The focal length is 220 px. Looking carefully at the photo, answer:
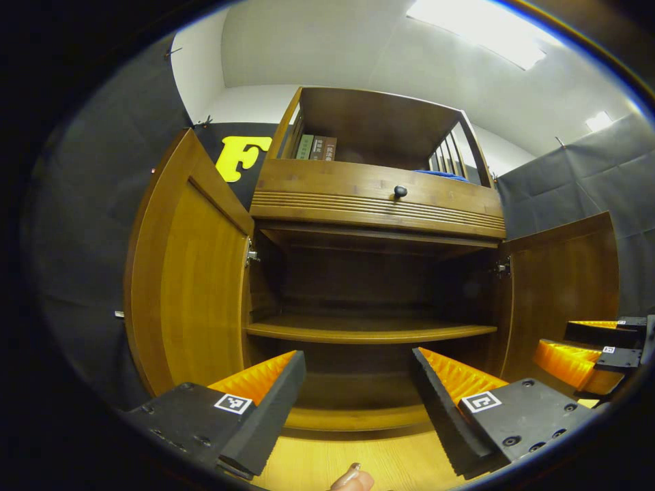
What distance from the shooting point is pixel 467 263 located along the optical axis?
1.735ft

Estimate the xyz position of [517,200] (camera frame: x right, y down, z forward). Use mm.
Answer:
(1116, -316, 909)

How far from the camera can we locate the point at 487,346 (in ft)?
1.191

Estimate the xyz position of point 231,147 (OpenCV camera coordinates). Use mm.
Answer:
(-506, -560, 937)

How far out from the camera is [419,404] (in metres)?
0.435

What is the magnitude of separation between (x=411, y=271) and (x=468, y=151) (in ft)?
4.692

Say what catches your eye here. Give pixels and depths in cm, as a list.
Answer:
- shoe cabinet (371, 204): 40.3 cm
- inner shelf (371, 332): 41.1 cm

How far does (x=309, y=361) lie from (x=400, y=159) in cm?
101.5

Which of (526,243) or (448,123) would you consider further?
(448,123)

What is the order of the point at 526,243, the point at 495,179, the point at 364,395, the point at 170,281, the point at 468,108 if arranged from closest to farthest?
the point at 170,281 < the point at 526,243 < the point at 364,395 < the point at 495,179 < the point at 468,108

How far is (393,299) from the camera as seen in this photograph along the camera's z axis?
2.295ft

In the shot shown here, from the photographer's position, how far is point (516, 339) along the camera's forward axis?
287 millimetres

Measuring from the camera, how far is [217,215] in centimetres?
25.8

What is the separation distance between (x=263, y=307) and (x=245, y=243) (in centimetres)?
20.6

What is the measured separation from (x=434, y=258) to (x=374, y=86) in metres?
1.962

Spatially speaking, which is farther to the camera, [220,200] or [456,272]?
[456,272]

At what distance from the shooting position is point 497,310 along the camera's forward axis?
1.190 ft

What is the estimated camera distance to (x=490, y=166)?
60.61 inches
